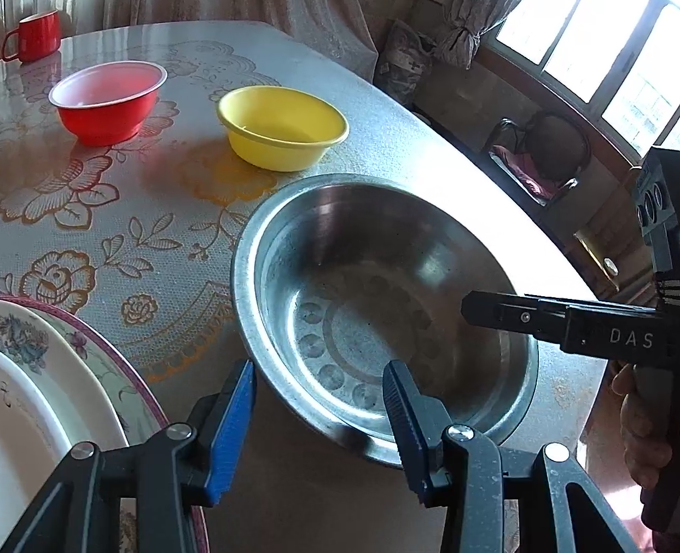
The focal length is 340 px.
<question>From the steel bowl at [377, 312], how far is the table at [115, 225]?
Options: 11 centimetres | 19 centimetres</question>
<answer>19 centimetres</answer>
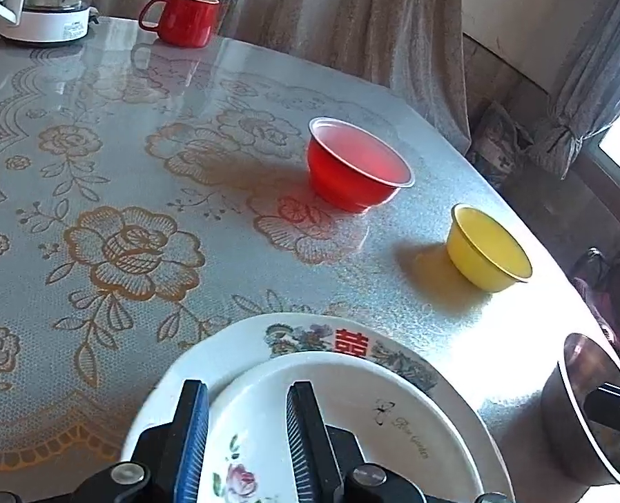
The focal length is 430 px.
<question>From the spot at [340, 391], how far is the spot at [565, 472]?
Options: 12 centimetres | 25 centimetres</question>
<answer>25 centimetres</answer>
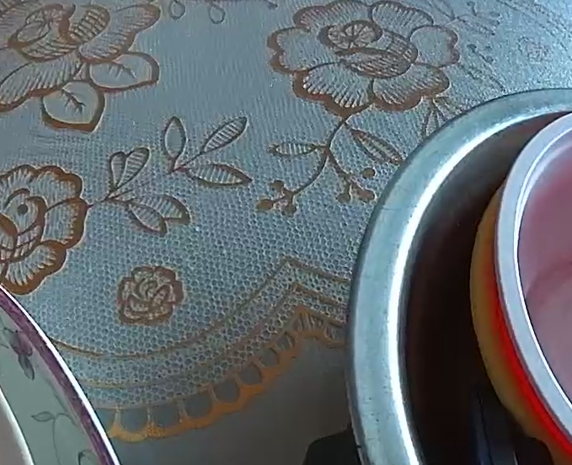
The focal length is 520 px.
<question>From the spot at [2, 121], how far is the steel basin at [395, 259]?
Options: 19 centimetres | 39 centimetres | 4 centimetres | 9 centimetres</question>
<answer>19 centimetres</answer>
